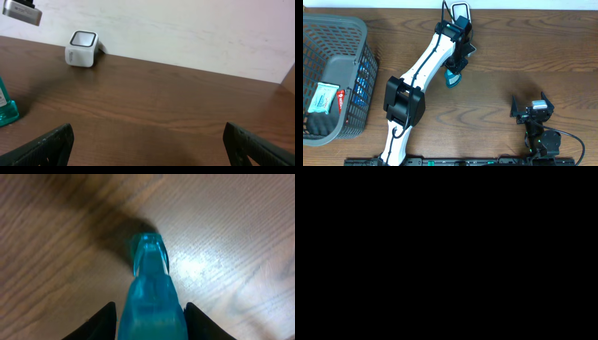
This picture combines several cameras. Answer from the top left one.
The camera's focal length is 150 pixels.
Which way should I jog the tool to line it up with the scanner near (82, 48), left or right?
Left

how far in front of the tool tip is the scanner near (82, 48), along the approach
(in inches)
15.4 inches

